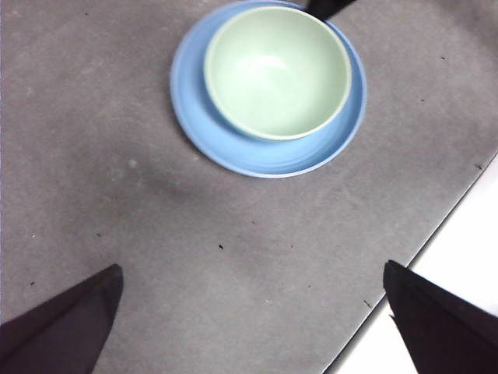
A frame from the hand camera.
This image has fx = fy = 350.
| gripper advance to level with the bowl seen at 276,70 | 14 in |
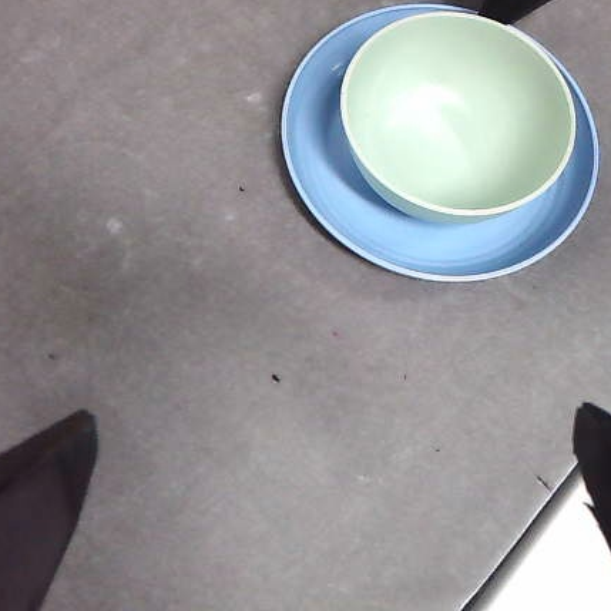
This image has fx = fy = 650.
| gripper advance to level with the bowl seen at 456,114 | 13 in |
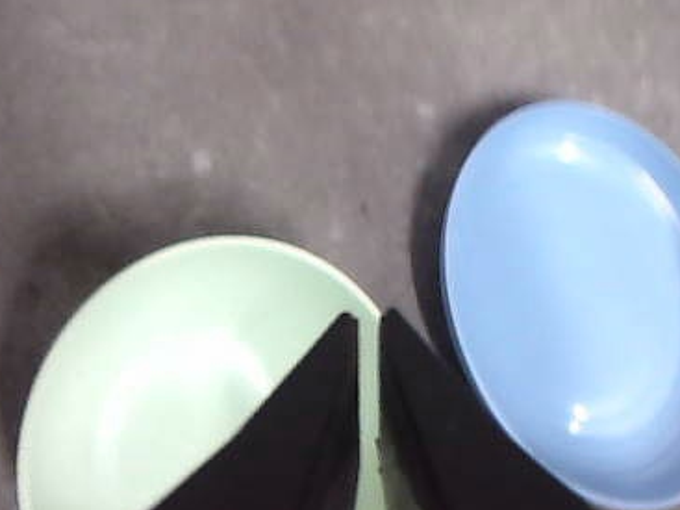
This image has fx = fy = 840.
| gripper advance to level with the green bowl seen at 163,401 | 6 in |
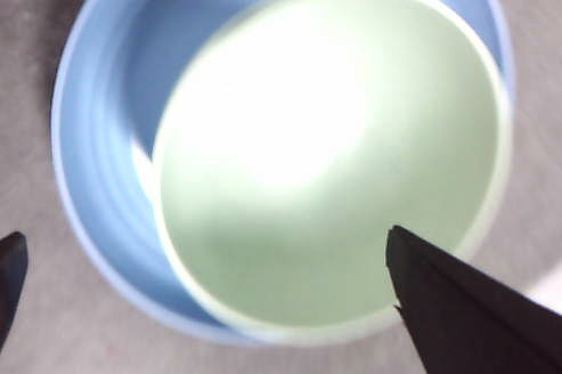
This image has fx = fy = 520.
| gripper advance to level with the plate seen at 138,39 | 4 in |
